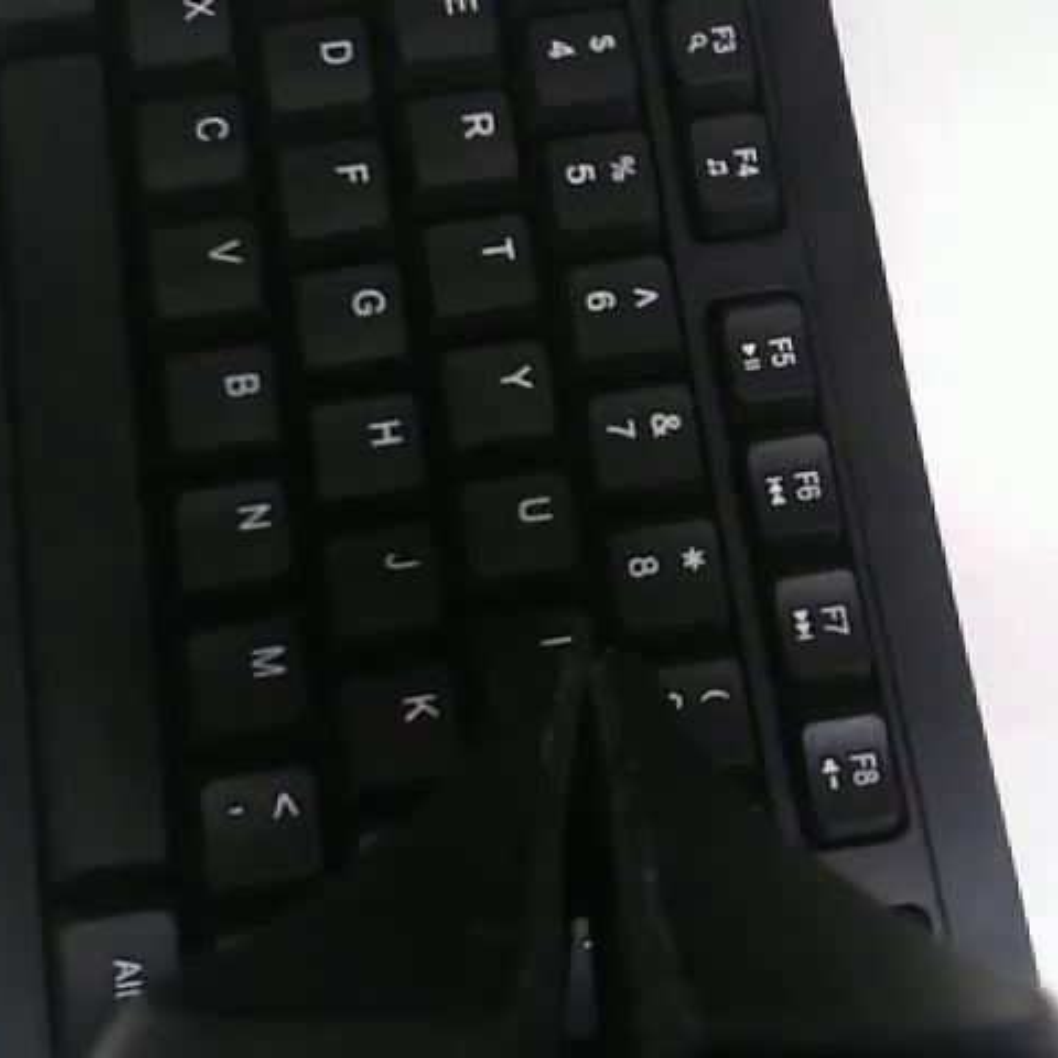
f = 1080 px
- the space bar span across (cm): 1.5
- the keyboard depth estimate (cm): 15.0
- length estimate for the space bar (cm): 11.2
